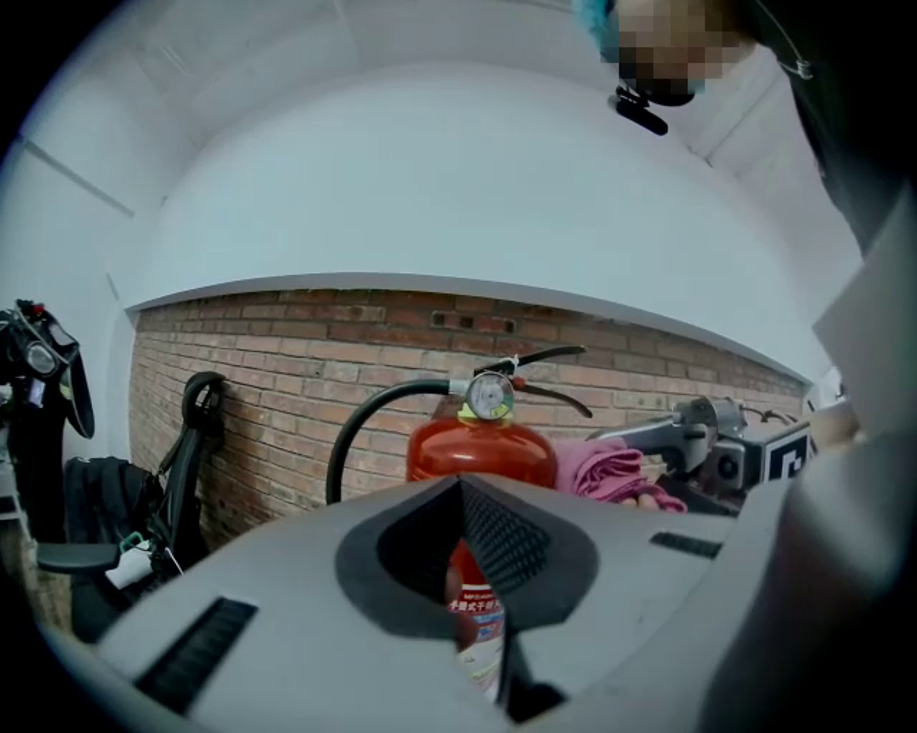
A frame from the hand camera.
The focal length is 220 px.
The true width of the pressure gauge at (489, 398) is 3.6 cm.
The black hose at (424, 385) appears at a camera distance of 18.5 cm.
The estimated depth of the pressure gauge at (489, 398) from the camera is 16.3 cm.
